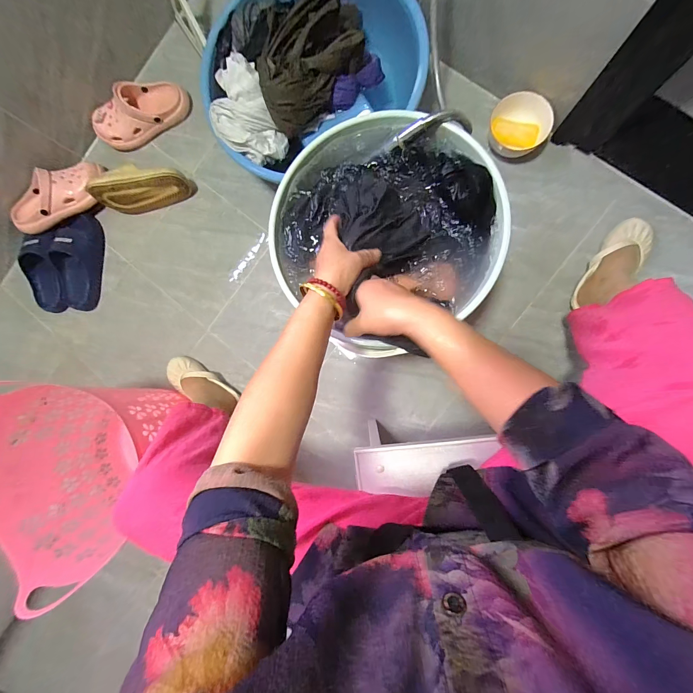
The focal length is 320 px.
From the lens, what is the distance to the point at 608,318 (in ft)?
1.764

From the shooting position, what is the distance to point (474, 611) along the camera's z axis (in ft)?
0.669

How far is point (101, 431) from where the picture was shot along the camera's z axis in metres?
0.845

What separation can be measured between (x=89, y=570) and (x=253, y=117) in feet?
3.232

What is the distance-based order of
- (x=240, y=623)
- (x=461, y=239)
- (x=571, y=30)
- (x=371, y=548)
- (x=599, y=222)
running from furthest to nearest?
(x=599, y=222) → (x=571, y=30) → (x=461, y=239) → (x=371, y=548) → (x=240, y=623)

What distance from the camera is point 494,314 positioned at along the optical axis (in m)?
0.746

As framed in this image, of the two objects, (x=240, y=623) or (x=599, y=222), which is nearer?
(x=240, y=623)

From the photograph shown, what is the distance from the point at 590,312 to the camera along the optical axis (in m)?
0.575

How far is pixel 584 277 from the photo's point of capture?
0.714m

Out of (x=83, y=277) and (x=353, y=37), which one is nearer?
(x=353, y=37)

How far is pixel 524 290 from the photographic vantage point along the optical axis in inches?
29.04

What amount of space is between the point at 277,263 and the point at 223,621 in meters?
0.419

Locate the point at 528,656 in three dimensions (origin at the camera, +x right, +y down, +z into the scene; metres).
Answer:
(0.094, 0.160, 0.164)

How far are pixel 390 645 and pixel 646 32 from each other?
858mm

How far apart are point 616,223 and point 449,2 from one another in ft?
1.946

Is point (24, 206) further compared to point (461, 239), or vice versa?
point (24, 206)

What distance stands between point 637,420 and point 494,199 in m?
0.334

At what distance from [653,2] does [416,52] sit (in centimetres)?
36.7

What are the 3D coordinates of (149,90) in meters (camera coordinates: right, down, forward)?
(-0.544, -0.707, 0.877)

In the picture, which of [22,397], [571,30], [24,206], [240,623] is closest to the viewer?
[240,623]

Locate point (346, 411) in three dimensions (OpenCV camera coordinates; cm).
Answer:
(0.1, 16.2, 78.8)

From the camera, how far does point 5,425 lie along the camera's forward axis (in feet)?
2.080

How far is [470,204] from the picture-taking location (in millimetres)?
455
